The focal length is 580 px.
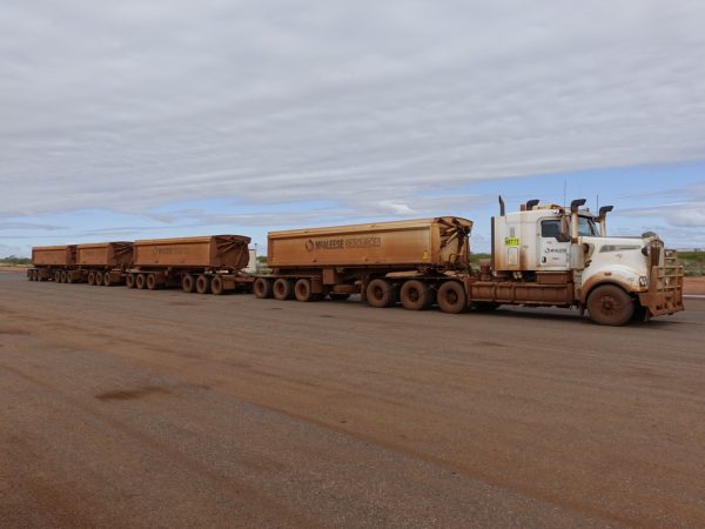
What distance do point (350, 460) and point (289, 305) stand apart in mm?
15780

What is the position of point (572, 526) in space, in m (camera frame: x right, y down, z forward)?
(1.33, 1.57, 3.49)

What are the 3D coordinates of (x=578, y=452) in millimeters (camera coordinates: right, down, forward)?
(1867, 1547, 4793)

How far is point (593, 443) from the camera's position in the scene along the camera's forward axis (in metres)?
5.00

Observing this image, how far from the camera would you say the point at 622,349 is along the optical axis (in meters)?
10.0

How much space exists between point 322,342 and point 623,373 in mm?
5141

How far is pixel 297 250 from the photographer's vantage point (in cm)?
2245

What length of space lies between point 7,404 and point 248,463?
342 centimetres

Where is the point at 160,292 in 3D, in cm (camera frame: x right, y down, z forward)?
(-936, 135, 2830)

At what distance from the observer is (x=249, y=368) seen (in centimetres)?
827

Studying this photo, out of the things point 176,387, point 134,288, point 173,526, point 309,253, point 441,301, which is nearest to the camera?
point 173,526

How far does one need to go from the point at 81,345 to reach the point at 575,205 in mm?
11923

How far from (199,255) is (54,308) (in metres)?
9.76

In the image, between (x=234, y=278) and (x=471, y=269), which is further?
(x=234, y=278)

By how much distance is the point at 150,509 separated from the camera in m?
3.73

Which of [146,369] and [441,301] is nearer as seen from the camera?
[146,369]

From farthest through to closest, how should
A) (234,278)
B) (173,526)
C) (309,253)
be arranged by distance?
(234,278) > (309,253) > (173,526)

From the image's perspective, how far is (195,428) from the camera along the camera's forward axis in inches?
214

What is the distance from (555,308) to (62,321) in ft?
48.1

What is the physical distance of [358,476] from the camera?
4262 millimetres

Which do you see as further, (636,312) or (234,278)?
(234,278)

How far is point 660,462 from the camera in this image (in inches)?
179

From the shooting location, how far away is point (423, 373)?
7.95 m
